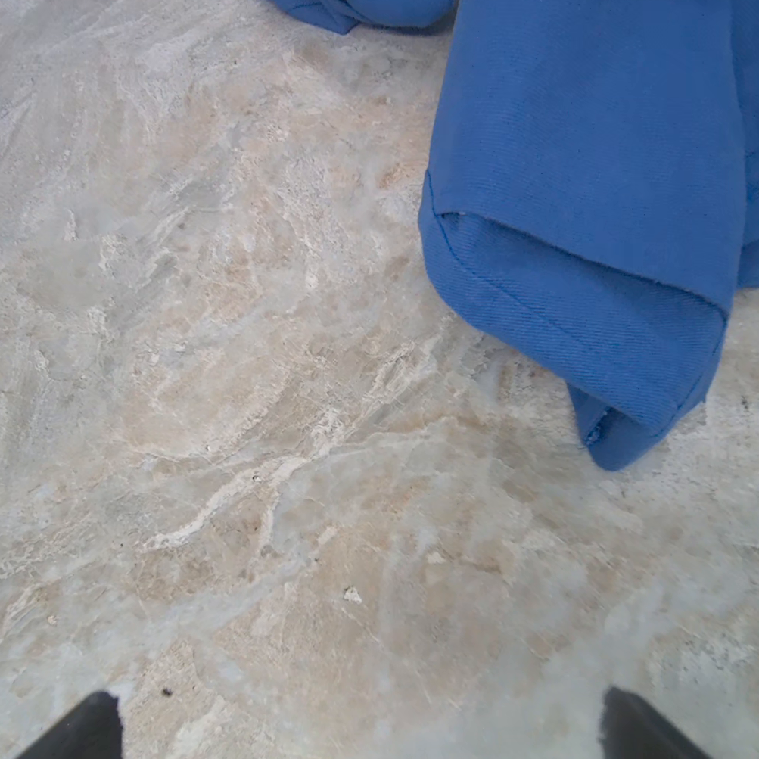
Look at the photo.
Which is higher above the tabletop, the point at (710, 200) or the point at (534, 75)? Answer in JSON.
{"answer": "point at (534, 75)"}

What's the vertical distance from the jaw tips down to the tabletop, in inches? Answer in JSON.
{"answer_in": 6}

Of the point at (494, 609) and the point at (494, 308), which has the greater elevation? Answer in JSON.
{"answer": "point at (494, 308)"}

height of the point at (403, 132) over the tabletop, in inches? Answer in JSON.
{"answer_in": 0}

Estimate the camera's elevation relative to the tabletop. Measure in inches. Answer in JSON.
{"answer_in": 10}

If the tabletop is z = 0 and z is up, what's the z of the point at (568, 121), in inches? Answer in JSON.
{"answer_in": 3}

